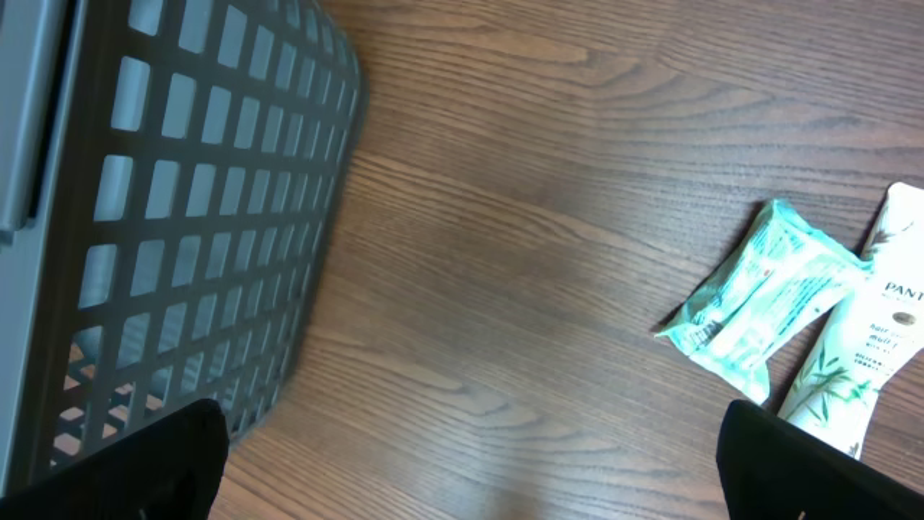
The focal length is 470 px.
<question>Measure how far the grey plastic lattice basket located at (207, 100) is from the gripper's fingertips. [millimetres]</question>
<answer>Around 190 millimetres to the grey plastic lattice basket located at (207, 100).</answer>
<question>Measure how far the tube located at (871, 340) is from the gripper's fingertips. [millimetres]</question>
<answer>Around 322 millimetres to the tube located at (871, 340).</answer>
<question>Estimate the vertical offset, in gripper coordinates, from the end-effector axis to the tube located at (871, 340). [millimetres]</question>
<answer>The up/down offset of the tube located at (871, 340) from the tool axis, in the gripper's own frame, is 100 millimetres down.</answer>
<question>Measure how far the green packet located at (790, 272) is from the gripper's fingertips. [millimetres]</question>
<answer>Around 302 millimetres to the green packet located at (790, 272).</answer>
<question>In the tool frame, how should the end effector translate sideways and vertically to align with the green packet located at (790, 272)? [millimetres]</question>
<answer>To line the gripper up with the green packet located at (790, 272) in its own frame, it should move 215 millimetres to the right and 68 millimetres down.</answer>
